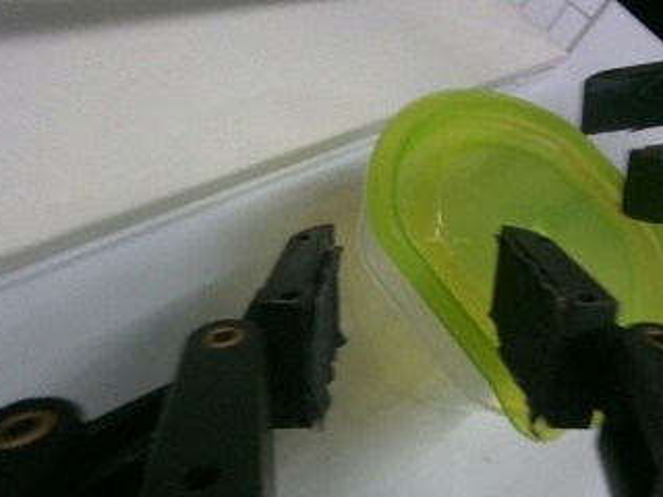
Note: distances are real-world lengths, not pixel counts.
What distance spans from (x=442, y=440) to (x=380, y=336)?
0.040 meters

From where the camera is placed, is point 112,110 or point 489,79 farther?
point 489,79

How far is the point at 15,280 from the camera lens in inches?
5.32

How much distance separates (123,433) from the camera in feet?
0.226

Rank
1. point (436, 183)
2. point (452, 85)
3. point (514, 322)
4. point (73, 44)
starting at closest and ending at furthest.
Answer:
point (514, 322), point (436, 183), point (73, 44), point (452, 85)

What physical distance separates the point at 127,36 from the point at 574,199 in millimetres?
173

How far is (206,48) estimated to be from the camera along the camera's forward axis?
0.613 feet

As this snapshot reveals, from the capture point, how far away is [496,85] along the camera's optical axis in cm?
25.4

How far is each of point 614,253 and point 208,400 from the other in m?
0.128

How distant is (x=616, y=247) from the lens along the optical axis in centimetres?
13.3

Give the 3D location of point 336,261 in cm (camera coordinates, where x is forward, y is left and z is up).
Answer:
(9.9, -0.1, -0.3)

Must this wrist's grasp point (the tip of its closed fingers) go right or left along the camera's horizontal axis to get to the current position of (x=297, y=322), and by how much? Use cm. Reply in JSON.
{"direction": "left", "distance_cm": 2.6}

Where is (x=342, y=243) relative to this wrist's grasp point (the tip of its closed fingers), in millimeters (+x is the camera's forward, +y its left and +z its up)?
(63, 16, 10)

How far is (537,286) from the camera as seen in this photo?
76 millimetres

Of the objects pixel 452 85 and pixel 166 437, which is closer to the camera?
pixel 166 437

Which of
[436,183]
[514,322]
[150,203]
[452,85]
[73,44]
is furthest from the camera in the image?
[452,85]

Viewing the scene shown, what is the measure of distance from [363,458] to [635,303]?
0.303 ft

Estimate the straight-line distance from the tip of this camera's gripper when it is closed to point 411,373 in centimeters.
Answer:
5.7

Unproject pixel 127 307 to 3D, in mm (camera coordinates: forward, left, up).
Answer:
(141, 61, -18)

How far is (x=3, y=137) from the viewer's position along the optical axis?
0.142 m

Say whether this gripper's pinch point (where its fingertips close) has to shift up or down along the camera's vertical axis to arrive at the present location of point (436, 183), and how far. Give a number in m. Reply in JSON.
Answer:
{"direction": "up", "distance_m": 0.025}

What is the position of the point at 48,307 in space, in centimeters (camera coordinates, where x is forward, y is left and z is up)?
(13.5, 8.0, -1.7)

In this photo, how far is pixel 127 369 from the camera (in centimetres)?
13.2

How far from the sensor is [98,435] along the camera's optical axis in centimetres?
6.7

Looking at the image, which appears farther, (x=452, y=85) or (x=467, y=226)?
(x=452, y=85)

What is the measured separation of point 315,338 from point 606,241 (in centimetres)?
10.7
